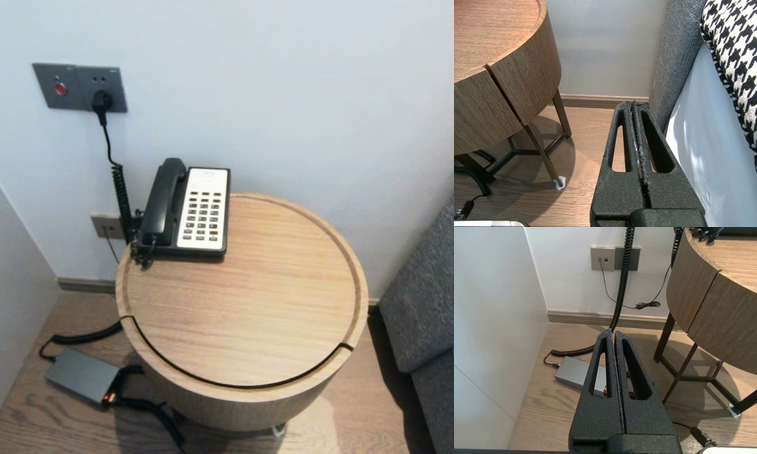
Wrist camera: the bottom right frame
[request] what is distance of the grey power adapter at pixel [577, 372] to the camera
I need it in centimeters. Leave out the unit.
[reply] 79.6
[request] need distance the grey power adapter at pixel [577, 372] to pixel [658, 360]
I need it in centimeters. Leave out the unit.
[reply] 35.4
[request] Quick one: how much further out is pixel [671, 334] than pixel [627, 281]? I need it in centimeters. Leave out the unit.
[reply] 24.2
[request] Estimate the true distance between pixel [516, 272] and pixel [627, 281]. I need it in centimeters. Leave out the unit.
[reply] 38.6
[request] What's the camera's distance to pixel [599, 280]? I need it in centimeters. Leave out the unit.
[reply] 82.7
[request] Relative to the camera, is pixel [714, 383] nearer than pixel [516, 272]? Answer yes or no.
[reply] no
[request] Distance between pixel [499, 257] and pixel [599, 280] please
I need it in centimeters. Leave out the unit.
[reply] 38.2
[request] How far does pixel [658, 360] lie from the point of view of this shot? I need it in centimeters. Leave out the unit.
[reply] 88.7
